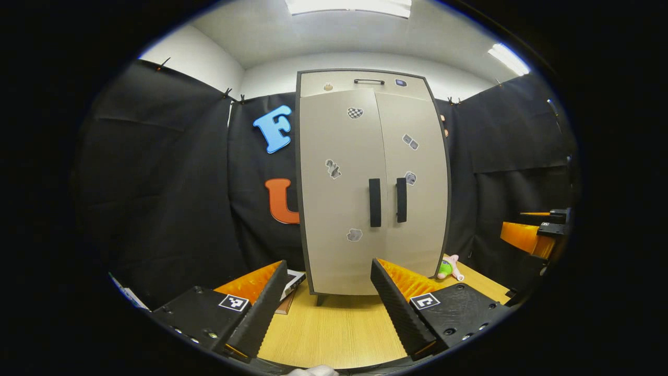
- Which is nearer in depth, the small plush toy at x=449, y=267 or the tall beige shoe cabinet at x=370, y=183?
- The tall beige shoe cabinet.
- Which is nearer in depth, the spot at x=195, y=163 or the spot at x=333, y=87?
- The spot at x=333, y=87.
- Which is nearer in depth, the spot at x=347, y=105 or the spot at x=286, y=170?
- The spot at x=347, y=105.
